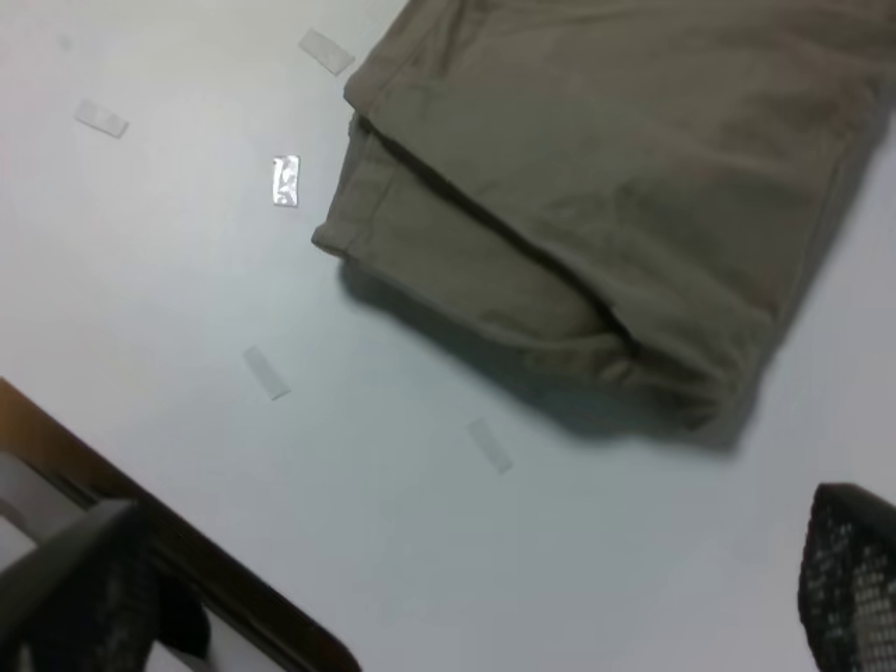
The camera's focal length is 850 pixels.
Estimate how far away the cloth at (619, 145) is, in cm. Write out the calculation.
Real size ≈ 24.7 cm
Edges: (372, 51), (823, 224)
Size in pixels = √((823 - 372)² + (224 - 51)²) = 483 px
Depth = focal length × real size / size in pixels = 850 × 24.7 / 483 = 43.5 cm
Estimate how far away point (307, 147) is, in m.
0.479
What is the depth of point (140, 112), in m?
0.483
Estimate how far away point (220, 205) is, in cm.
47.1
